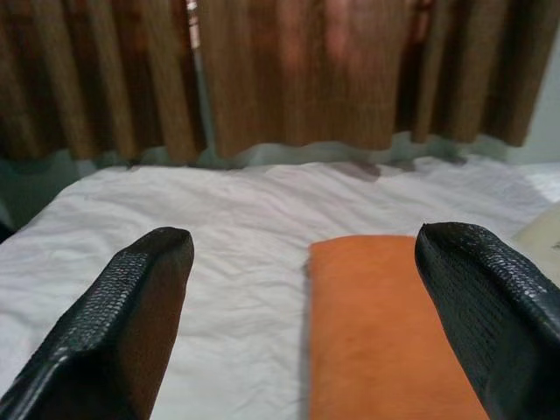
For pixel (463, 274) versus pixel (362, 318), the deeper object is pixel (362, 318).
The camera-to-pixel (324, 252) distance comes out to fifty-nine centimetres.
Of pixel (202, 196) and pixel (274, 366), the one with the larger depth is pixel (202, 196).
